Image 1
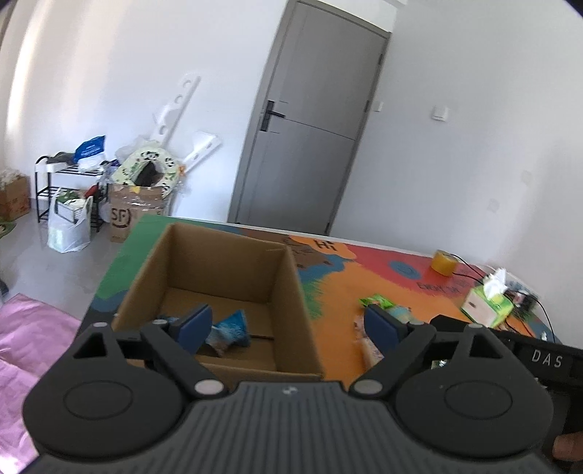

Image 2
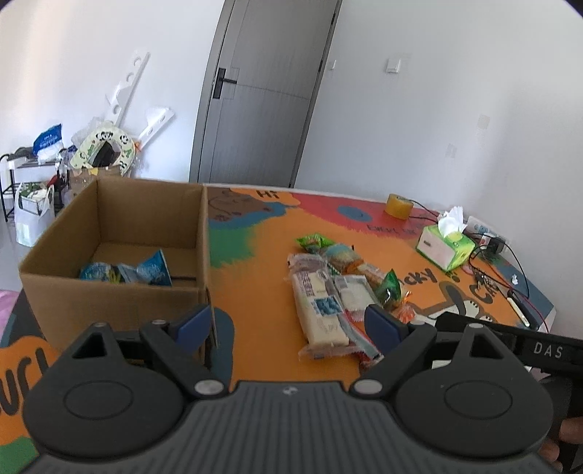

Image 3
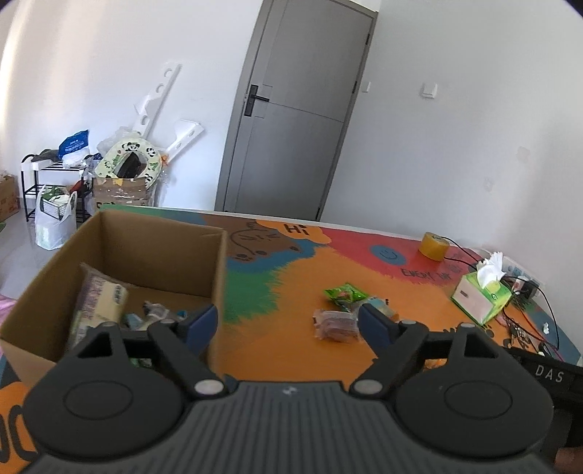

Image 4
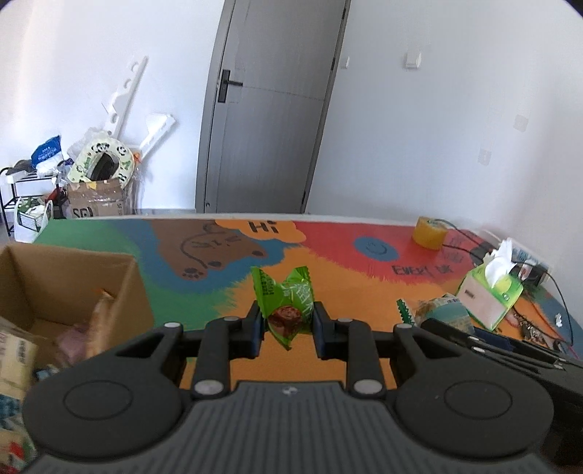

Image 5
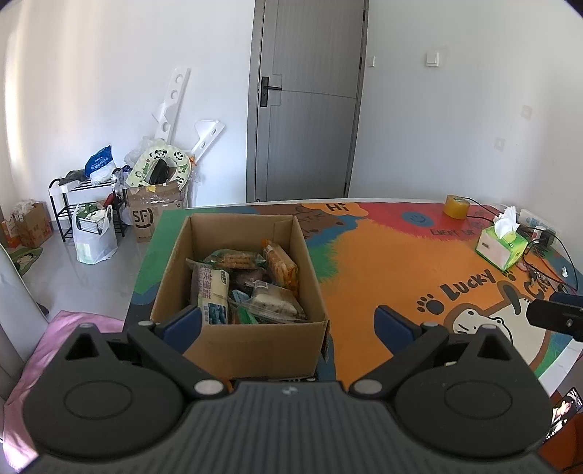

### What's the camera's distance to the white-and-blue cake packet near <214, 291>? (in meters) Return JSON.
{"result_m": 0.30}

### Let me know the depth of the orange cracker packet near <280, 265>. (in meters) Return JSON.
{"result_m": 0.34}

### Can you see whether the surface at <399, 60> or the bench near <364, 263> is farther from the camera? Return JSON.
{"result": "surface at <399, 60>"}

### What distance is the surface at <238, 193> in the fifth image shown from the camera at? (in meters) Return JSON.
{"result_m": 2.08}

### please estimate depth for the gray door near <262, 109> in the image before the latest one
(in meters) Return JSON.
{"result_m": 1.69}

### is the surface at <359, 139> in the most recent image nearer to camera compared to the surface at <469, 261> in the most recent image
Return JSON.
{"result": false}

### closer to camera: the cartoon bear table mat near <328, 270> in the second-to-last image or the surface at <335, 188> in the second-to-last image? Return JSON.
{"result": "cartoon bear table mat near <328, 270> in the second-to-last image"}

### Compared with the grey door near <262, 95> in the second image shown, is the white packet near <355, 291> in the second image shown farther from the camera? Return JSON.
{"result": false}

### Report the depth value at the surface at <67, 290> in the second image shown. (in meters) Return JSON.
{"result_m": 0.14}

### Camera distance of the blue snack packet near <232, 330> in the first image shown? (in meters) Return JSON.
{"result_m": 0.28}

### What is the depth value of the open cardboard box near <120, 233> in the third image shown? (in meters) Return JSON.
{"result_m": 0.27}

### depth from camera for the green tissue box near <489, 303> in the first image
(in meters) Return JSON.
{"result_m": 0.46}

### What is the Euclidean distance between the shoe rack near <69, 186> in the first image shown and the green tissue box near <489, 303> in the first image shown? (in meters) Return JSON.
{"result_m": 2.36}

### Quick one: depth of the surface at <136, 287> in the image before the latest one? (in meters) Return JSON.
{"result_m": 0.19}

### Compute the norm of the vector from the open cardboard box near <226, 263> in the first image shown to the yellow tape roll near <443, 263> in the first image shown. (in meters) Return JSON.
{"result_m": 0.64}

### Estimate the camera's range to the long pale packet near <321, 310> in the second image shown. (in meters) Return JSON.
{"result_m": 0.28}

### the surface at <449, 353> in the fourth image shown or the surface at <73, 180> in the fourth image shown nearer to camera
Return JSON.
{"result": "surface at <449, 353> in the fourth image shown"}

